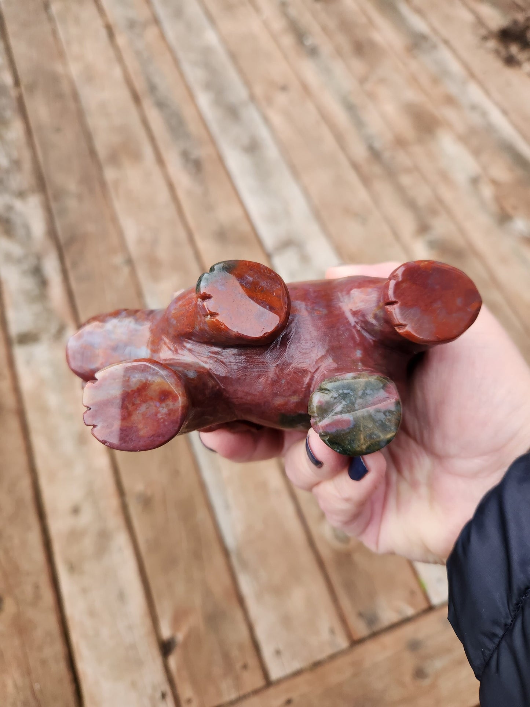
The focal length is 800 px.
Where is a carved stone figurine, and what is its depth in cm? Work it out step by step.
Location: (268, 353)
Endpoints: (84, 387), (474, 319)
Span in pixels = √((474 - 84)² + (387 - 319)²) = 396 px
Actual span ≈ 11.5 cm
Distance = focal length · actual span / span in pixels = 800 · 11.5 / 396 = 23.2 cm
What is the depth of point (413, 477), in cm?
30.9
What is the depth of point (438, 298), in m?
0.227
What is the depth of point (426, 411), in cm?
29.2
